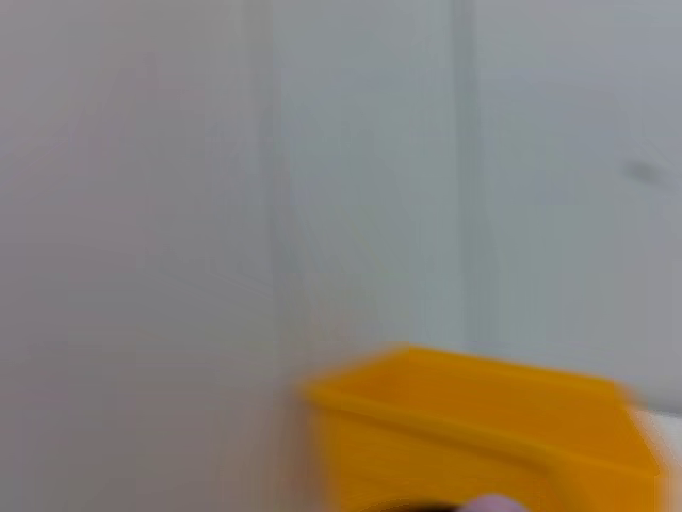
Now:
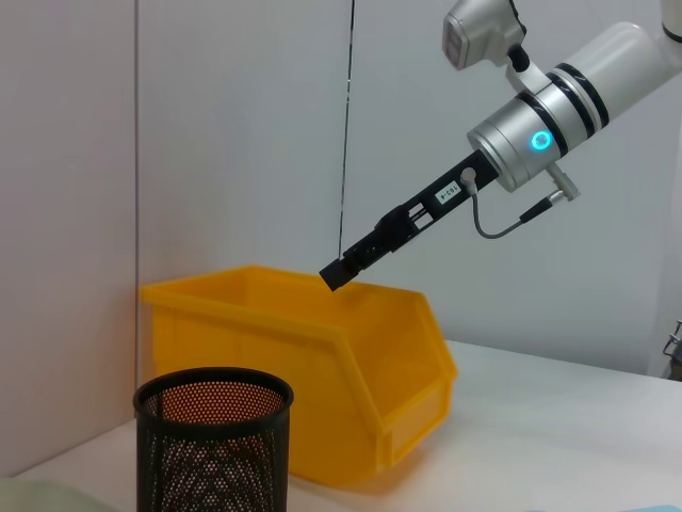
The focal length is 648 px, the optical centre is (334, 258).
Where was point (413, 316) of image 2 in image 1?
[613, 411]
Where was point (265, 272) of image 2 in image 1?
[428, 357]
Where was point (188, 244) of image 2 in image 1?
[345, 332]
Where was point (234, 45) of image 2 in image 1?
[380, 119]
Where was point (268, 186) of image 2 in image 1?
[416, 257]
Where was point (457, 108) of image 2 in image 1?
[615, 153]
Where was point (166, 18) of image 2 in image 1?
[317, 105]
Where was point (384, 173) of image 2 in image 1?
[533, 228]
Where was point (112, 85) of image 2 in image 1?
[271, 183]
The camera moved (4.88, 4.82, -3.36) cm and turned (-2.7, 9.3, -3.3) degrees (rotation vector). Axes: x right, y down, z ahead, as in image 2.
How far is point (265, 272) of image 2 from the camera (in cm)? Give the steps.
Same point in image 1: (428, 357)
Lens distortion: small
Without the rotation = (428, 357) rotated by (2.7, -9.3, 3.3) degrees = (317, 327)
Parallax in y = 327 - 272 = 55 px
Pixels from centre = 327 - 258 = 69 px
Depth = (focal length * move down - pixels from centre * move ahead) / parallax = (648 * 4.82 - 69 * (-3.36)) / 55 = (3123.36 - (-231.84)) / 55 = 3355.2 / 55 = 61.0 cm
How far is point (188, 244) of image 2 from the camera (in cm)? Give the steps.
Same point in image 1: (345, 332)
Lens distortion: small
Without the rotation = (345, 332) rotated by (2.7, -9.3, 3.3) degrees = (236, 299)
Parallax in y = 299 - 244 = 55 px
Pixels from centre = 299 - 258 = 41 px
Depth = (focal length * move down - pixels from centre * move ahead) / parallax = (648 * 4.82 - 41 * (-3.36)) / 55 = (3123.36 - (-137.76)) / 55 = 3261.12 / 55 = 59.3 cm
